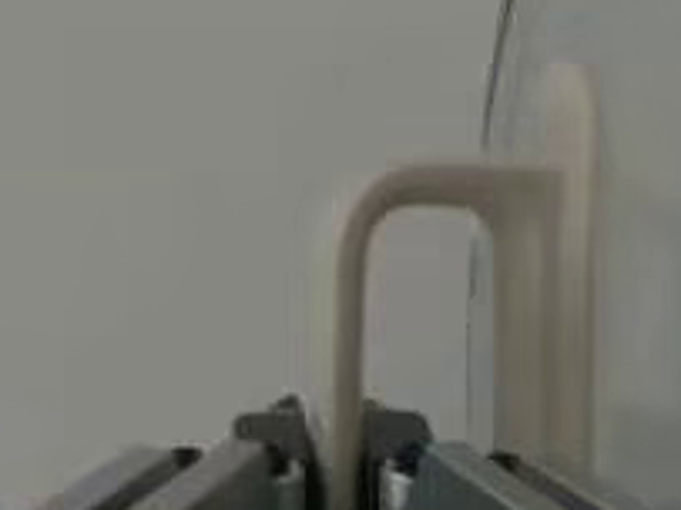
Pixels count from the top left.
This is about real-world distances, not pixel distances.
**Question:** How far is the spot at <249, 62> to the spot at <62, 122>?
**Answer:** 11.0 centimetres

**Question:** Camera distance of the spot at <159, 28>?
**Answer:** 59.4 centimetres

**Question:** At what distance from the camera does the spot at <209, 1> appear?
**Answer:** 59.1 centimetres

**Question:** Tell me the distance from the viewpoint to the spot at <62, 122>.
**Answer:** 60.4 centimetres

**Question:** If I drew a straight line from the spot at <209, 1> to the spot at <273, 102>, how long would it be?
**Answer:** 6.5 centimetres

**Question:** Could you tell me how far apart the spot at <192, 407> and the spot at <159, 28> really are?
**Answer:** 21.4 centimetres

**Question:** Need depth of the spot at <259, 394> from the camera.
**Answer:** 63.3 centimetres

